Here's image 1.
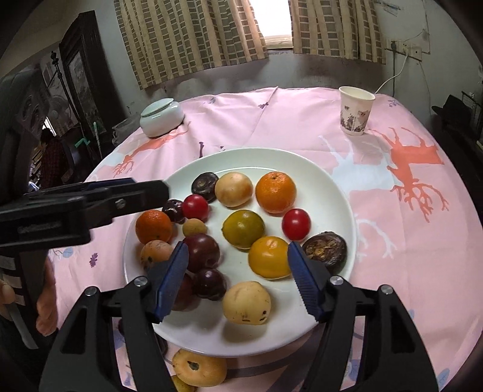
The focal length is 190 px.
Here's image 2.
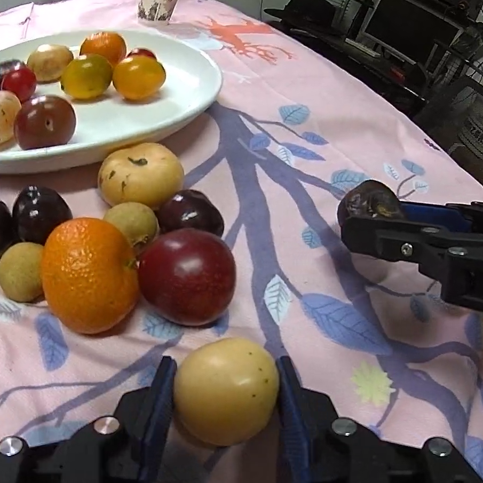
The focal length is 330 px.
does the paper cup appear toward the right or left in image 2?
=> left
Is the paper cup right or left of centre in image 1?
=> right
